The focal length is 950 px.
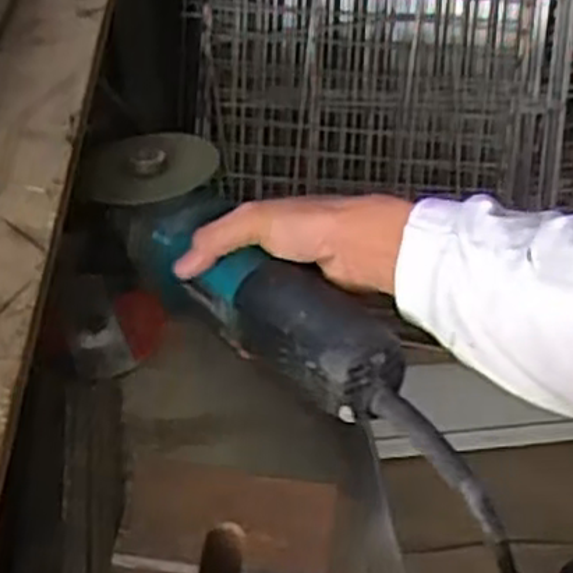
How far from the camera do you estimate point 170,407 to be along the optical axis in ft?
2.02

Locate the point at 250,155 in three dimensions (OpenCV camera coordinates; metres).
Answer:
(-0.053, -0.192, 1.389)

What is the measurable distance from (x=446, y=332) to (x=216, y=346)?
181 mm

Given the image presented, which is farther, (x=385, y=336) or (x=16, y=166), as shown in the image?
(x=16, y=166)

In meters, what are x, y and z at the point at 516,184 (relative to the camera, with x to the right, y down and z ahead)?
(0.366, -0.162, 1.513)

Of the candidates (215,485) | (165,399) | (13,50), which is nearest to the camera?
(215,485)

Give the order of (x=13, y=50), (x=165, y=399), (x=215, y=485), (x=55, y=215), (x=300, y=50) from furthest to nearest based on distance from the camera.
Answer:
1. (x=300, y=50)
2. (x=13, y=50)
3. (x=165, y=399)
4. (x=55, y=215)
5. (x=215, y=485)

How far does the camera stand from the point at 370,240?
550mm

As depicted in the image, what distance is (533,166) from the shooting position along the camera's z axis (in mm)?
1520

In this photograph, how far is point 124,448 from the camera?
0.59 meters

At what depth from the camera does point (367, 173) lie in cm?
145.7

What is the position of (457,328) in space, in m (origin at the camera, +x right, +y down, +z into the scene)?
(0.090, 0.022, 0.501)

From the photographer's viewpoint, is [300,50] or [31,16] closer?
[31,16]

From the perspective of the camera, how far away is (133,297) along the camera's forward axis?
26.12 inches

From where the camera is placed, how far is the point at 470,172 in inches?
57.15

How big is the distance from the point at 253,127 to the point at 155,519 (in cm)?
95.8

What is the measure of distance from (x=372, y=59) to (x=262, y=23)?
17.9 cm

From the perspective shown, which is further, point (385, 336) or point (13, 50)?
point (13, 50)

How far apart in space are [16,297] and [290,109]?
0.92 metres

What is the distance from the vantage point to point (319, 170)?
56.56 inches

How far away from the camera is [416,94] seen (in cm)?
137.9

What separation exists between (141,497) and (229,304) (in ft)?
0.45

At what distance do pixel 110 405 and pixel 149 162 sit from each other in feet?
0.56
